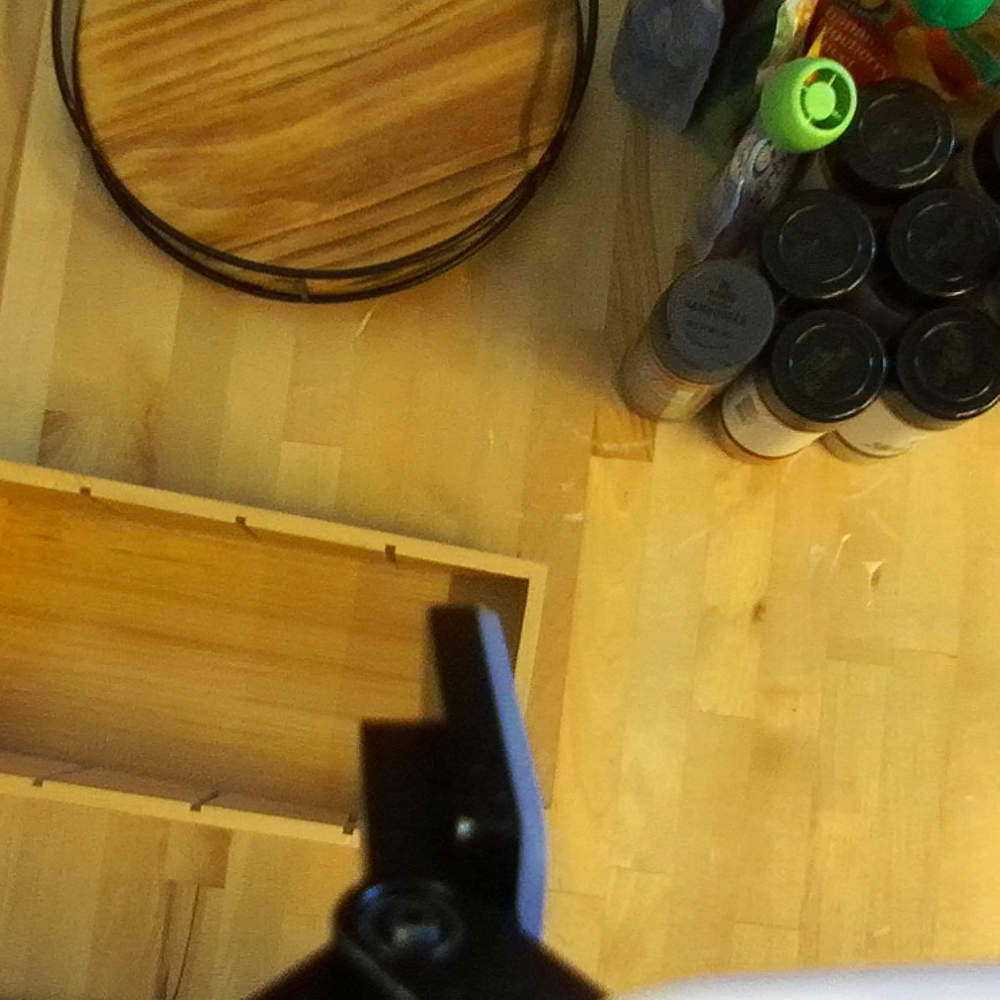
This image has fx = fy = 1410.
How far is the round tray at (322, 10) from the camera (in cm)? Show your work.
True size ~ 24.9 cm
Opposite edges: (53, 53), (592, 53)
Size in pixels = 592 - 53 = 539 px
Distance from the camera = focal length * true size / size in pixels = 1410 * 24.9 / 539 = 65.1 cm
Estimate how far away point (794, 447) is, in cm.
58.8
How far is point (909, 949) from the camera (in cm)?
61.2
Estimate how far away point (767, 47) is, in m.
0.532
